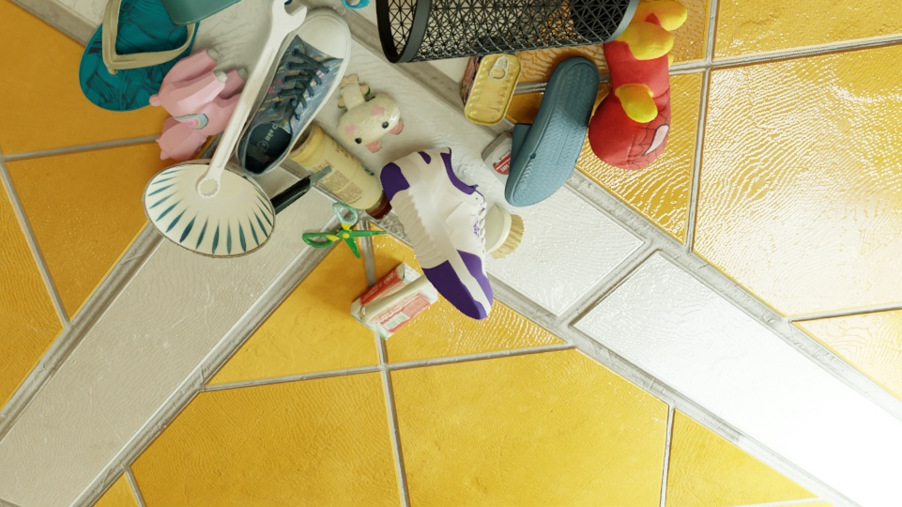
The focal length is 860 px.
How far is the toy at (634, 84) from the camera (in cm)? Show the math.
Edges: (653, 0), (622, 169)
True size across the view: about 21.4 cm
Size in the image = sqrt((653 - 622)^2 + (169 - 0)^2) = 172 px
Distance from the camera = focal length * true size / size in the image = 860 * 21.4 / 172 = 107.0 cm
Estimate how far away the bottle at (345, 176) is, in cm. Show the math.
Edges: (298, 138), (387, 213)
True size across the view: about 15.5 cm
Size in the image = sqrt((387 - 298)^2 + (213 - 138)^2) = 116 px
Distance from the camera = focal length * true size / size in the image = 860 * 15.5 / 116 = 114.9 cm
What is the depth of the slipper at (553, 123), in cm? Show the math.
Edges: (574, 56), (524, 207)
True size across the view: about 20.8 cm
Size in the image = sqrt((574 - 524)^2 + (207 - 56)^2) = 159 px
Distance from the camera = focal length * true size / size in the image = 860 * 20.8 / 159 = 112.5 cm
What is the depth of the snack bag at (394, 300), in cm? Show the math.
Edges: (364, 325), (423, 277)
True size across the view: about 11.5 cm
Size in the image = sqrt((423 - 364)^2 + (325 - 277)^2) = 76 px
Distance from the camera = focal length * true size / size in the image = 860 * 11.5 / 76 = 130.1 cm
